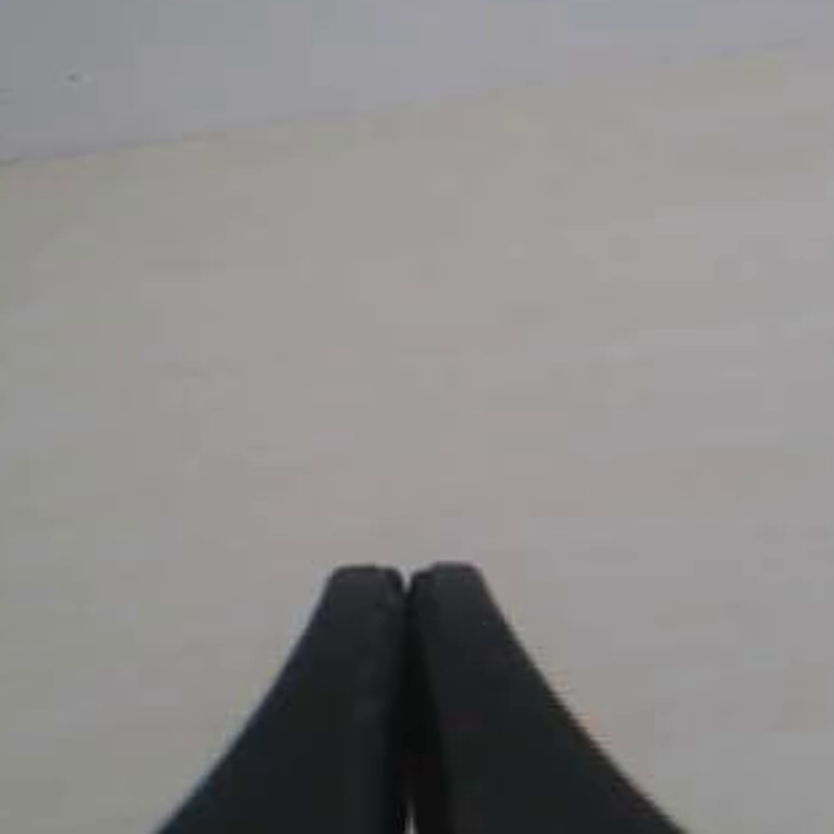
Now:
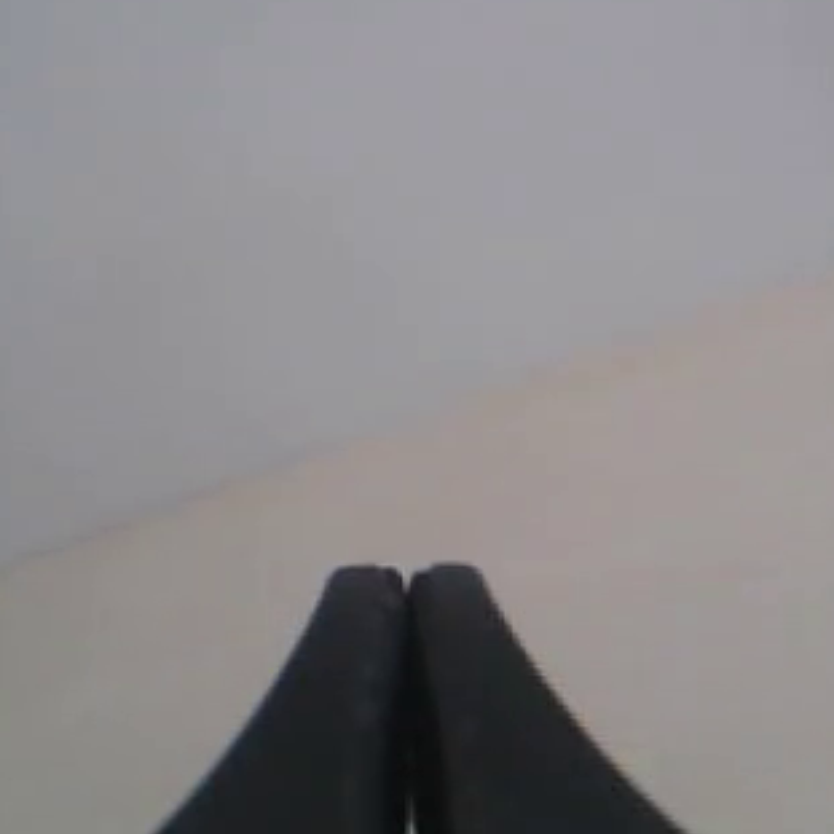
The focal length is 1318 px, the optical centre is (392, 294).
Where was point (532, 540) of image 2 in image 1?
[354, 261]
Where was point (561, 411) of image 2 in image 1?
[406, 145]
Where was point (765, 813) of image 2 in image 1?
[533, 542]
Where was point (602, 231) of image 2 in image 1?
out of view
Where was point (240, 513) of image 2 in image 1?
[54, 182]
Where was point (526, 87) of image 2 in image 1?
out of view
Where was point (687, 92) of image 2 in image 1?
out of view
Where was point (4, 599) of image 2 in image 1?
out of view
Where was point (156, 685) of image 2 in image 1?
out of view
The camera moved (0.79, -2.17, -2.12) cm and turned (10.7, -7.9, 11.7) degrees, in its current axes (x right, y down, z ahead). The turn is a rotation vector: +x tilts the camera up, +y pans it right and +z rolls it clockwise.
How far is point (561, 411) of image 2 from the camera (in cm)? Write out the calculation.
Match in image 1: (406, 145)
Lens distortion: small
Corrected for the turn = (406, 145) rotated by (-10.7, 7.9, -11.7) degrees = (582, 372)
Shift in y = 372 - 411 = -39 px
Pixels from centre = 372 - 294 = 78 px
Depth = (focal length * move down - pixels from centre * move ahead) / shift = (1318 * (-2.17) - 78 * (-2.12)) / (-39) = (-2860.06 - (-165.36)) / (-39) = -2694.7 / (-39) = 69.1 cm
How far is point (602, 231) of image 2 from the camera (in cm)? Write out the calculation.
Match in image 1: out of view, so can't triangulate
Estimated depth: about 71.9 cm
